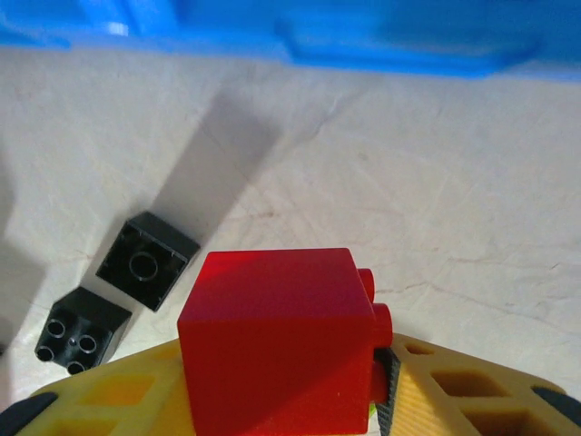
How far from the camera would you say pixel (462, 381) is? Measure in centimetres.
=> 7.1 cm.
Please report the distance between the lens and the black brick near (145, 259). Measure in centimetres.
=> 15.5 cm.
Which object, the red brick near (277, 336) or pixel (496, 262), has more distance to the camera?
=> Pixel (496, 262).
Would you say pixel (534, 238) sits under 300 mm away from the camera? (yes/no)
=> Yes.
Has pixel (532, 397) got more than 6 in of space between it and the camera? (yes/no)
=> No.
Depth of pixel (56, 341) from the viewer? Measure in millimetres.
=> 168 mm.
